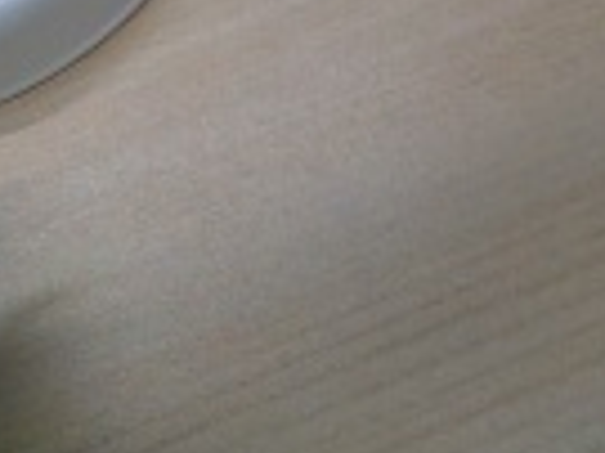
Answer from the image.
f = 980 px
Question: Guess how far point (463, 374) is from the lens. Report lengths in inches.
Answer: 4.0in

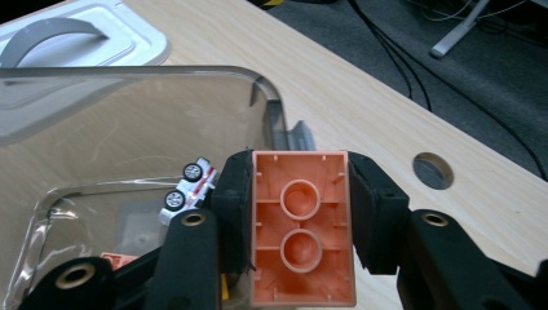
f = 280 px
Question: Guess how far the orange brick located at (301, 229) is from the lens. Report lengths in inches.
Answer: 3.3in

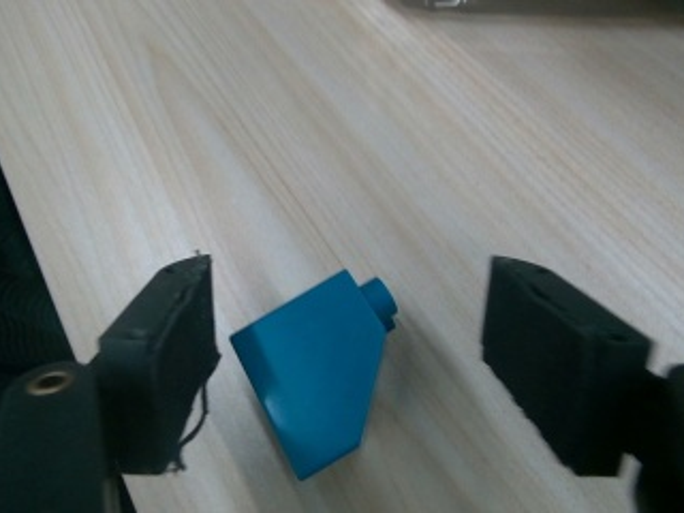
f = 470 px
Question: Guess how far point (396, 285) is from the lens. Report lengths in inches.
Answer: 5.2in

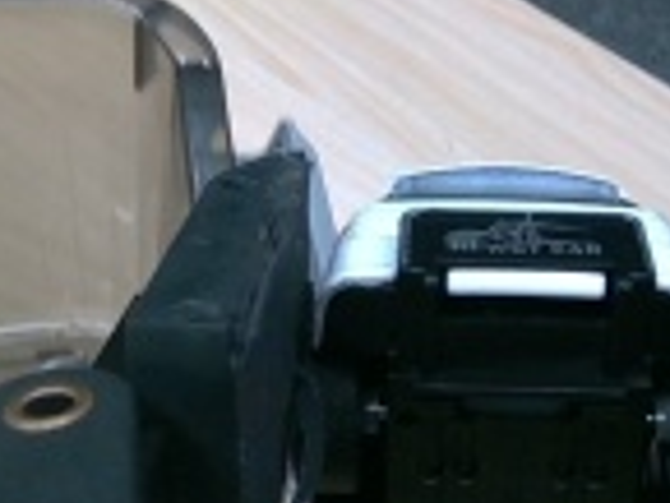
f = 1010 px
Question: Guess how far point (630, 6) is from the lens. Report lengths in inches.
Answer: 55.9in

